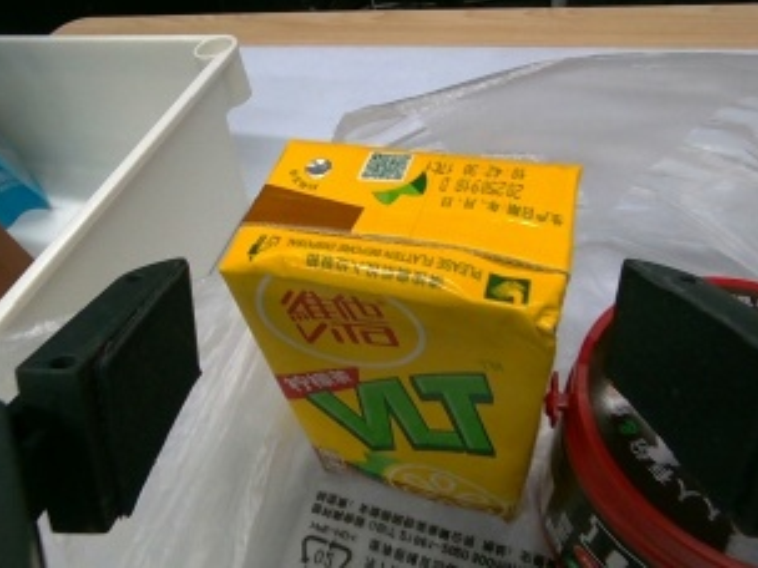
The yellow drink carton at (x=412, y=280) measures 6.1 cm across.
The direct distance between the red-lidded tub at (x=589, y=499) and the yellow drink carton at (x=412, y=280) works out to 6.3 cm.
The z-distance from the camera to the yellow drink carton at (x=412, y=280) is 9.2 cm.
